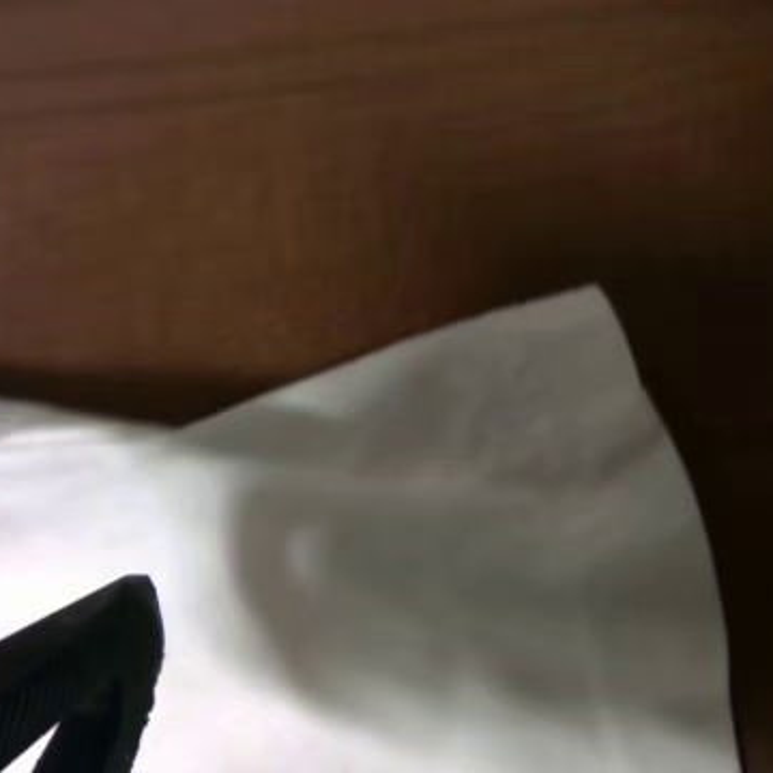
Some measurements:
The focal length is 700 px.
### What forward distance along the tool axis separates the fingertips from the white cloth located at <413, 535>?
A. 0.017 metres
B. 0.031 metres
B. 0.031 metres

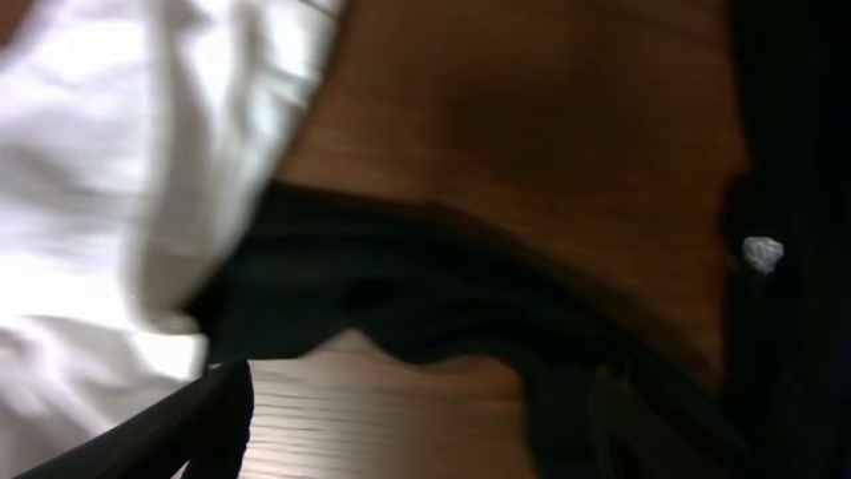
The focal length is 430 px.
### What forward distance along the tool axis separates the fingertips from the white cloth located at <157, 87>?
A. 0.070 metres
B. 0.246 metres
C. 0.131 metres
C. 0.131 metres

